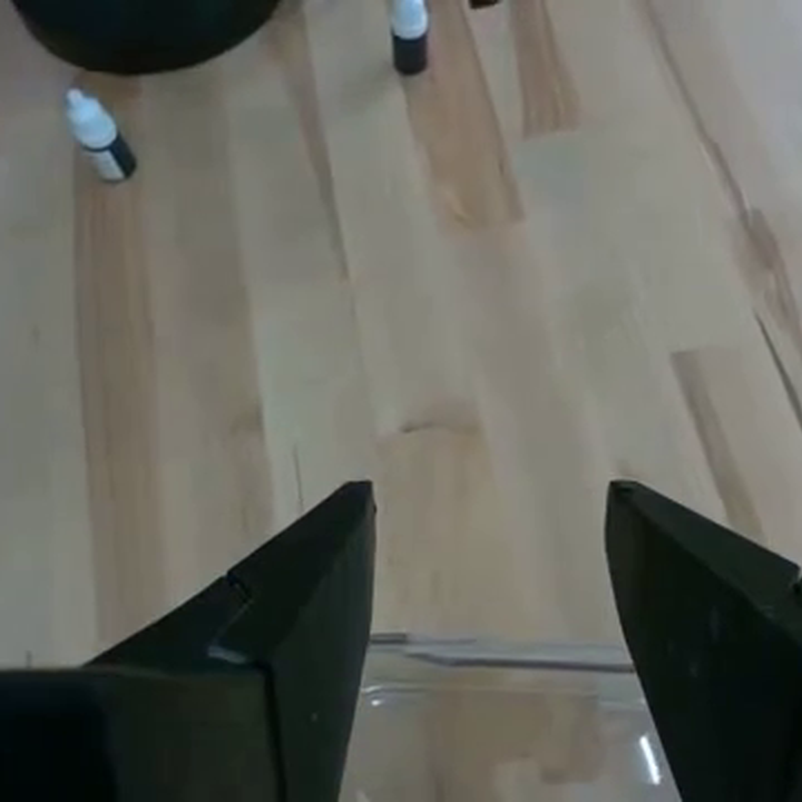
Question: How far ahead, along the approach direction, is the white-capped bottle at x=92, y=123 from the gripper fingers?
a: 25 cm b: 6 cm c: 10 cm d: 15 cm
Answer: a: 25 cm

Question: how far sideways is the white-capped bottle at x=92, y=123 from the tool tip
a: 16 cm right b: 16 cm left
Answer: b: 16 cm left

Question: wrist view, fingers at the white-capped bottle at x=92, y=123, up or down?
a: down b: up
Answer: b: up

